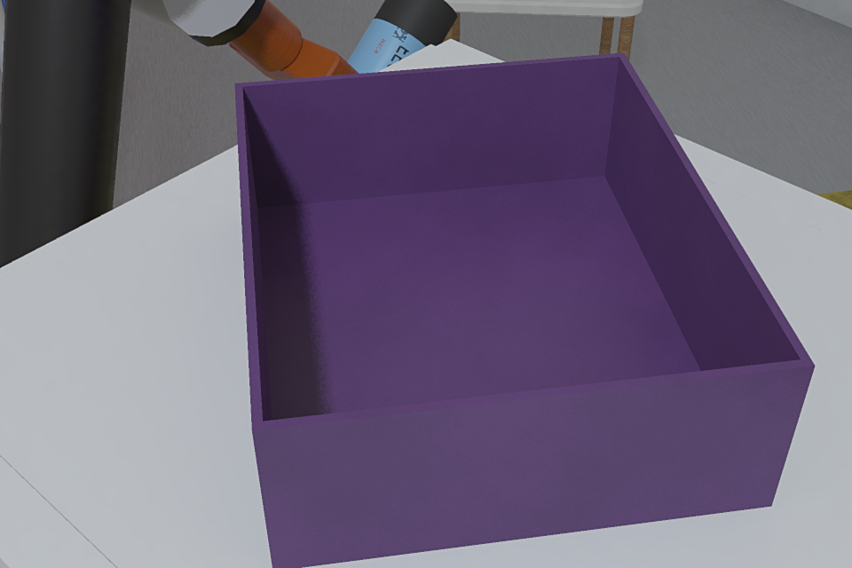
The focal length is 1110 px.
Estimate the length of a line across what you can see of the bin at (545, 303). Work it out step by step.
True size ≈ 13.0 cm
Endpoints: (247, 327), (766, 286)
Size in pixels = √((766 - 247)² + (327 - 286)²) = 521 px
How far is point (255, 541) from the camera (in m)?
0.282
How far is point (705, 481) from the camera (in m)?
0.280
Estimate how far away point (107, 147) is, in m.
0.691
